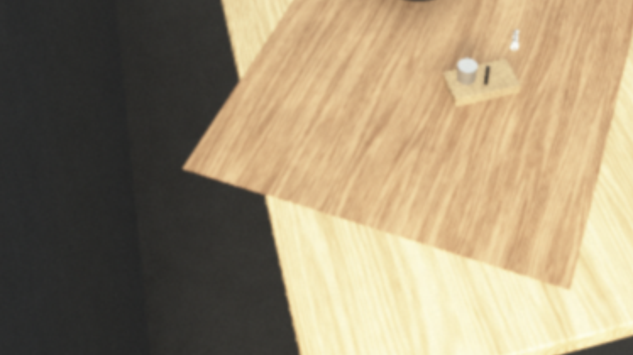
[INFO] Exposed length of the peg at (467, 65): 21 mm
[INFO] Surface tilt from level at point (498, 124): 0°
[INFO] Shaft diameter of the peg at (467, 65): 22 mm
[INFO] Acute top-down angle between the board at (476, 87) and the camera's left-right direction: 14°
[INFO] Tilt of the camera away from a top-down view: 36°
